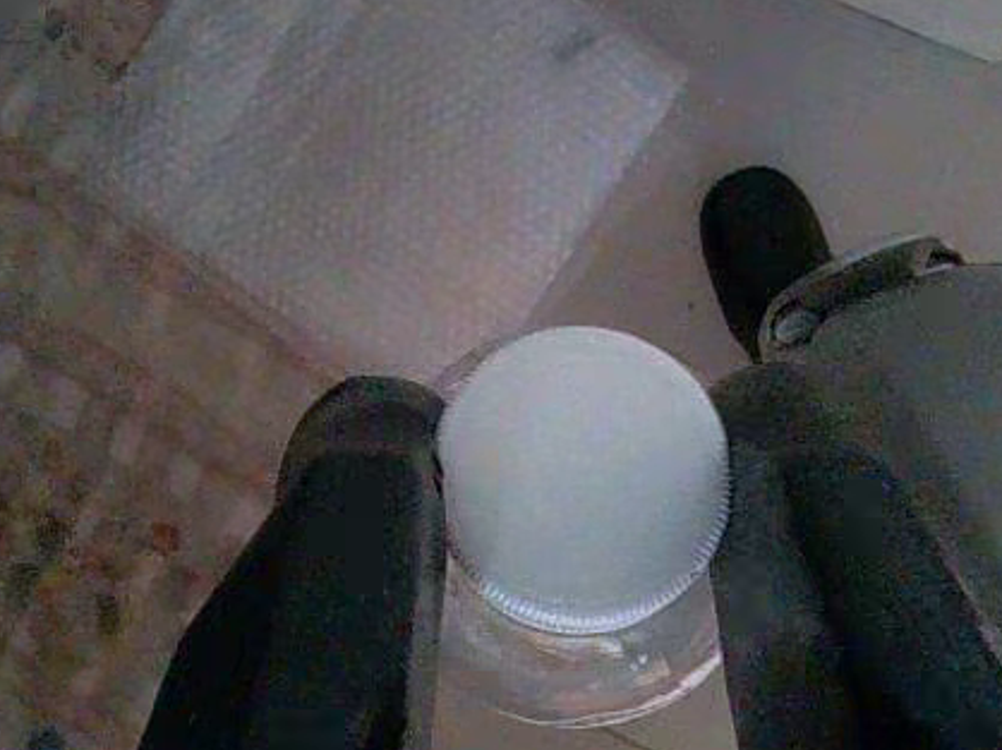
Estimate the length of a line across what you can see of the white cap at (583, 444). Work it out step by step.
True span ≈ 2.8 cm
Edges: (583, 329), (583, 633)
Span in pixels = 633 - 329 = 304 px
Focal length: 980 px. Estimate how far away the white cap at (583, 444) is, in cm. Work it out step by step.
Distance from the camera = focal length · true span / span in pixels = 980 · 2.8 / 304 = 9.0 cm
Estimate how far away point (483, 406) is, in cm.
9.2
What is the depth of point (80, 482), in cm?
69.8
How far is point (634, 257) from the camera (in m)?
0.60
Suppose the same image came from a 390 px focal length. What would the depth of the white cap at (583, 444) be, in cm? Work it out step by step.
Distance from the camera = focal length · true span / span in pixels = 390 · 2.8 / 304 = 3.6 cm
